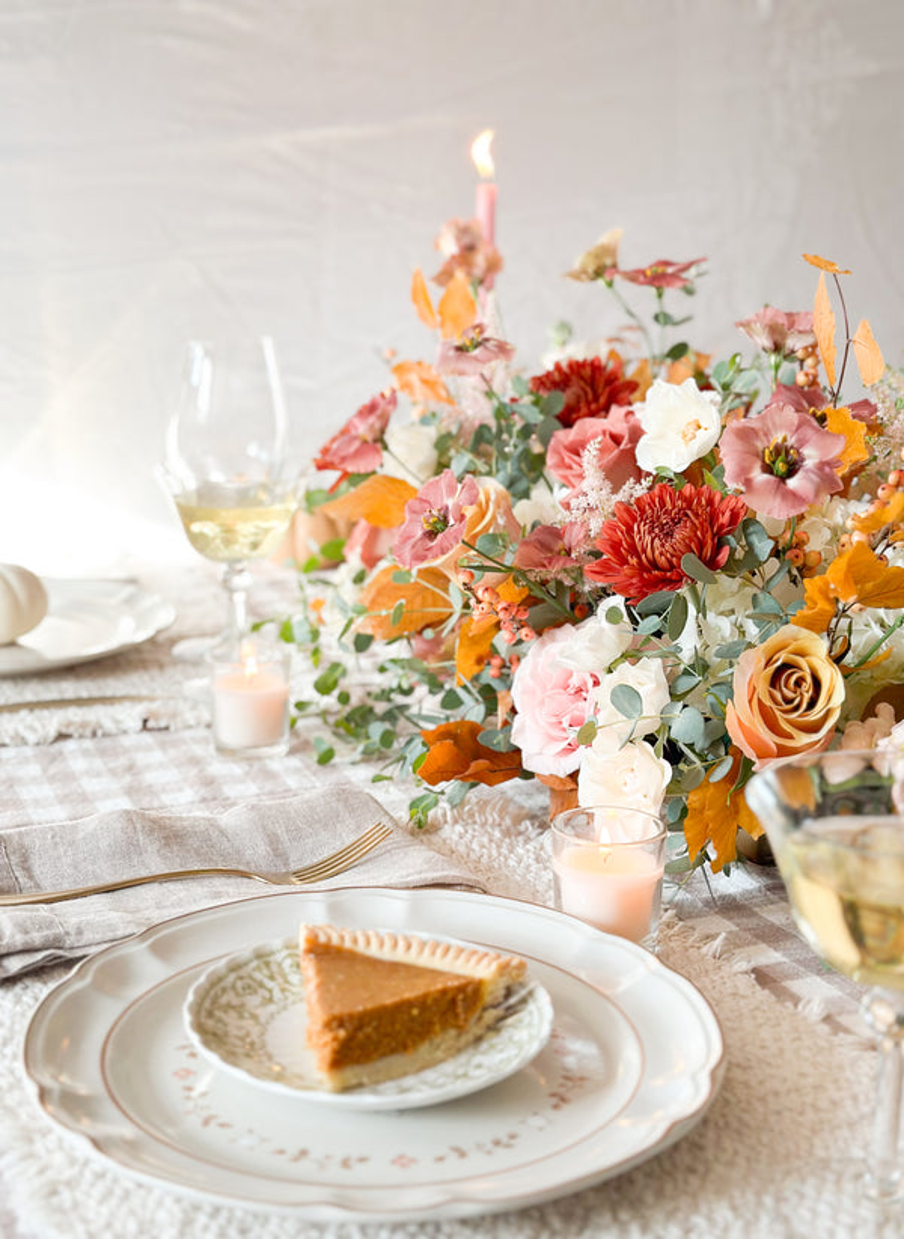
Operator: what depth is the pink taper candle near column 485, row 185 at
(in mm) A rough figure will do. Answer in JSON.
Robot: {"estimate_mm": 1352}
Operator: How far is the white dinner plate near column 375, row 1159 from where the picture was taken in mm? A rough figure will do. Answer in JSON.
Robot: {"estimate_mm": 704}
Operator: Determine the distance from the white dinner plate near column 375, row 1159 to the pink taper candle near column 485, row 185. (in mm) A rough figure will do. Answer in JSON.
Robot: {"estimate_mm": 825}
